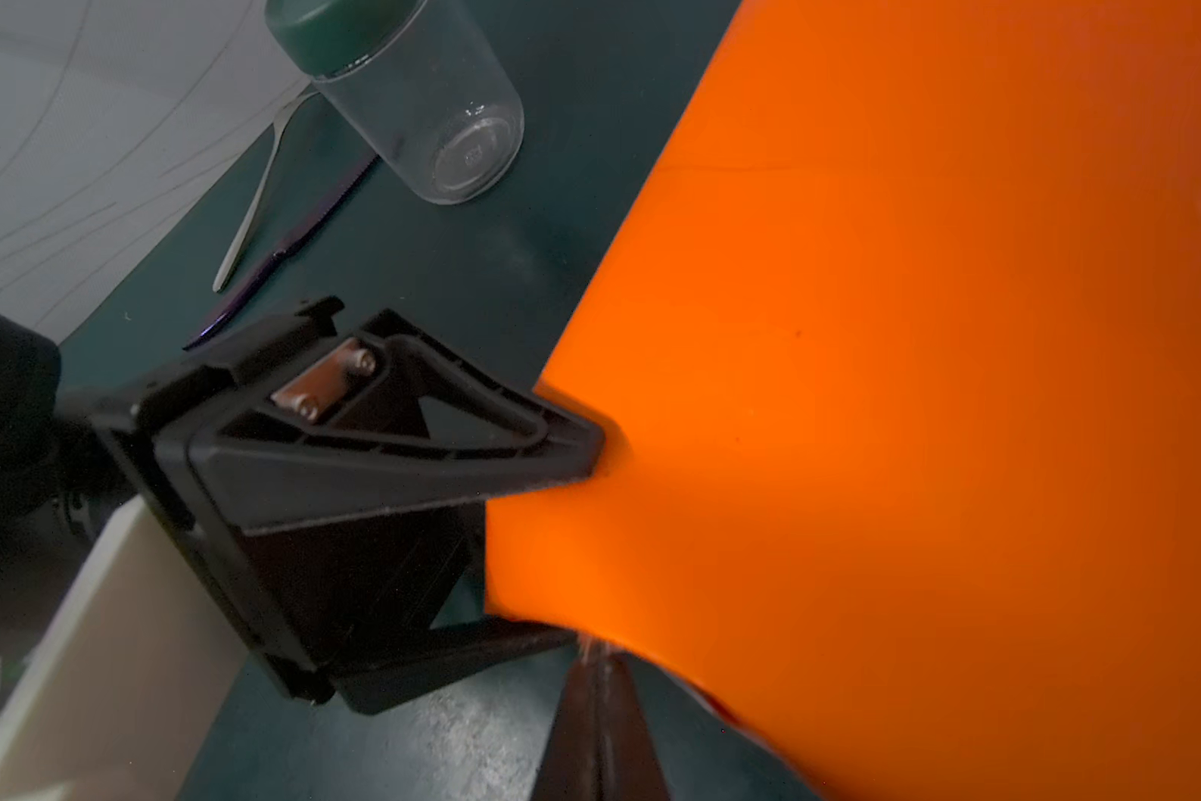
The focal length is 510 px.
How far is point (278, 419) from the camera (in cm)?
11.7
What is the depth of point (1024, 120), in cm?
11.4
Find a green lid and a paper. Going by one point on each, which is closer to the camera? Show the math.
Green lid: at (338, 4), depth ≈ 22.1 cm
Paper: at (60, 93), depth ≈ 41.2 cm
Comparison: 22.1 < 41.2
Closer: green lid
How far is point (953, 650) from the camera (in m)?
0.086
